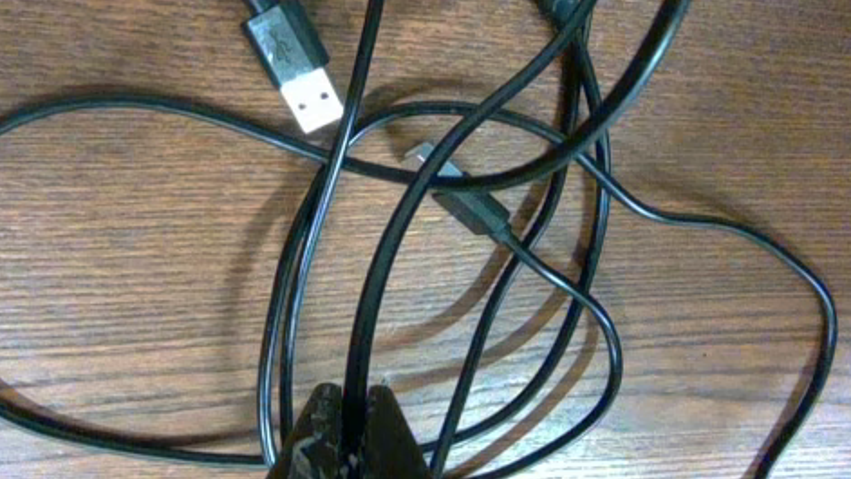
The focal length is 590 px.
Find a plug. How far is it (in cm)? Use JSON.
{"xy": [279, 28], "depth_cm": 13.6}
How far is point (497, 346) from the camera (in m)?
0.168
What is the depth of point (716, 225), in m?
0.171
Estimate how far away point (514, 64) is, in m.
0.154
